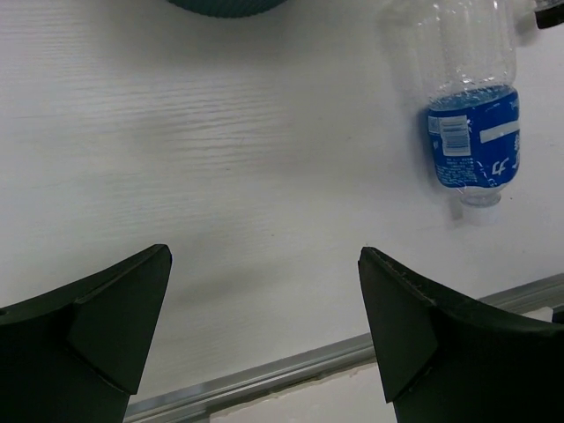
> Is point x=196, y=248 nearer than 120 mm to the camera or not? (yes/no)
no
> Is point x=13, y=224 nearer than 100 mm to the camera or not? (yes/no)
no
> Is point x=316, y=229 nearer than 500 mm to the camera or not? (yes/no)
yes
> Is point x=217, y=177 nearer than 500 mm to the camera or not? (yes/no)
yes
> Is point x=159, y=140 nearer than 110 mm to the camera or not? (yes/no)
no
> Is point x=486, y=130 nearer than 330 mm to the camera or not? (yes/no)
yes
